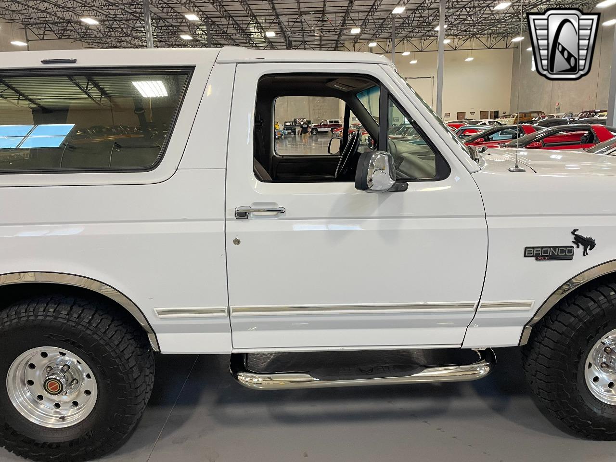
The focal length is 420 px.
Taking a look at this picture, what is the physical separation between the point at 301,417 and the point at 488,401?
1.20 meters

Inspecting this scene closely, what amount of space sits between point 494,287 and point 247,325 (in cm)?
128

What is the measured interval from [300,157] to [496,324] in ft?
6.76

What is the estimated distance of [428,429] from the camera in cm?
246

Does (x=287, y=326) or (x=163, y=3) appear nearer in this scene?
(x=287, y=326)

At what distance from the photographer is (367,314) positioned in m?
2.19

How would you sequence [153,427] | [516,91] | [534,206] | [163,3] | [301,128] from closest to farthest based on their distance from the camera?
[534,206] → [153,427] → [301,128] → [163,3] → [516,91]

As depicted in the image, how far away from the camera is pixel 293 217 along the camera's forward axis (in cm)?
204

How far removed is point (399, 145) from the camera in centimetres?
229

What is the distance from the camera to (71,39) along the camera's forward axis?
31.1 metres

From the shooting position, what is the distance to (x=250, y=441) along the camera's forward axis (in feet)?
7.96

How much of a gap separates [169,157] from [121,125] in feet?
1.03

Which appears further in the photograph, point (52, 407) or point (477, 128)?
point (477, 128)

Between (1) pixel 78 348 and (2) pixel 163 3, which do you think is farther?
(2) pixel 163 3

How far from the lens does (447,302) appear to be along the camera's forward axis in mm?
2164

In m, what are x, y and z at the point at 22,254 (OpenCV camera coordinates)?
(-1.37, 0.11, 2.02)

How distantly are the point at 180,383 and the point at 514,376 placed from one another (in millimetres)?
2358

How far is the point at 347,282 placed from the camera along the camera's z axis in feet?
6.95

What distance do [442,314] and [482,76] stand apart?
118 ft

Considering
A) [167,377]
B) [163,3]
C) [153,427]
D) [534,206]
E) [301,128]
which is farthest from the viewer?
[163,3]

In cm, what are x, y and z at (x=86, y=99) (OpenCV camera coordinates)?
(-111, -66, 211)

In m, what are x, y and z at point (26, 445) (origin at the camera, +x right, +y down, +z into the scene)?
(-1.52, 1.16, 2.27)

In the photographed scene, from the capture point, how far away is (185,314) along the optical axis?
7.04 feet
